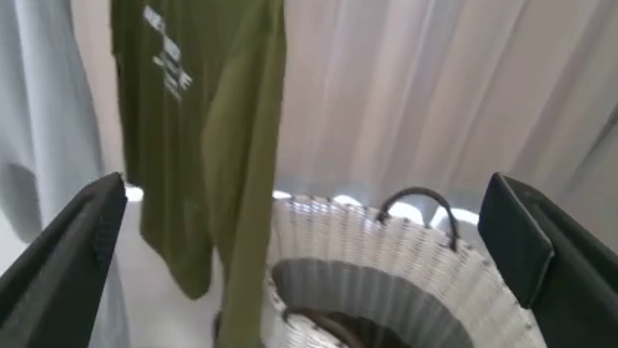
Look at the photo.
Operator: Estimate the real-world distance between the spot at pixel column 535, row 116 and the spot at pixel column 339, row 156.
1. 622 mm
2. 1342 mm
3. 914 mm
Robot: 1
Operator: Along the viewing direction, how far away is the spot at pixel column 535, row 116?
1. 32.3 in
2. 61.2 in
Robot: 2
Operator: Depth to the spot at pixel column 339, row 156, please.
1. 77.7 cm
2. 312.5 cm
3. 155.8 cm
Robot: 3
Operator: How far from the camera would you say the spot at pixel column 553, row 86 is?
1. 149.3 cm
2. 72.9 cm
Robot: 1
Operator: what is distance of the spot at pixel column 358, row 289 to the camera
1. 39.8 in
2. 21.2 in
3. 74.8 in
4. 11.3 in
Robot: 1
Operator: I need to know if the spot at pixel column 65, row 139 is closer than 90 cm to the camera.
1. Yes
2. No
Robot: 1
